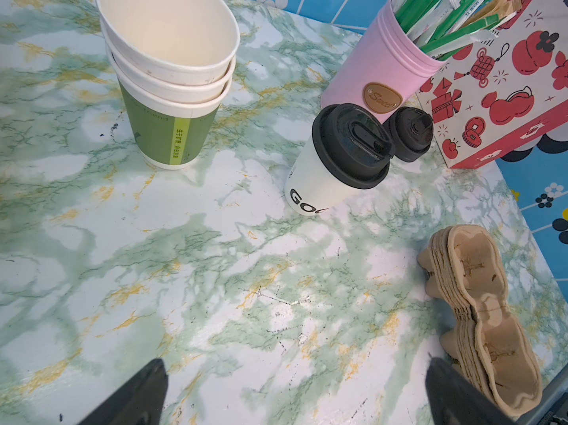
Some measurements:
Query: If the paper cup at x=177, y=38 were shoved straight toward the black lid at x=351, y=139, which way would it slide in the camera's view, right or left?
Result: right
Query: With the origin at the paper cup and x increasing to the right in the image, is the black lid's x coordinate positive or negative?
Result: positive
